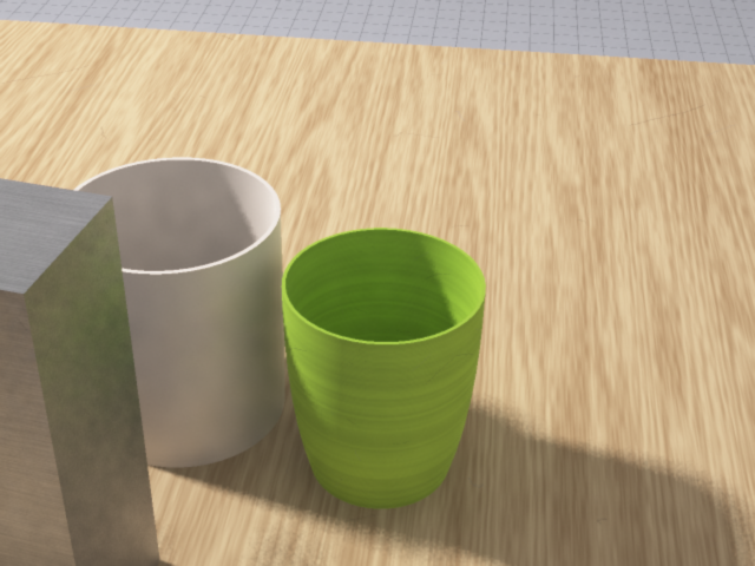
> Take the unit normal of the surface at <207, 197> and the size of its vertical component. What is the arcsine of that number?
approx. 0 degrees
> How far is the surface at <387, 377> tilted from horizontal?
approx. 89 degrees
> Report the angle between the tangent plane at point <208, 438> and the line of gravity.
approx. 1 degree
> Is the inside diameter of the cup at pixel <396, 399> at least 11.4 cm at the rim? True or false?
false
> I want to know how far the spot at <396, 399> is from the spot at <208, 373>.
approx. 6.8 cm
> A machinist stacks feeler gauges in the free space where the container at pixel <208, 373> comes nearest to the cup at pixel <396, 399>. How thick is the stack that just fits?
approx. 0.9 cm
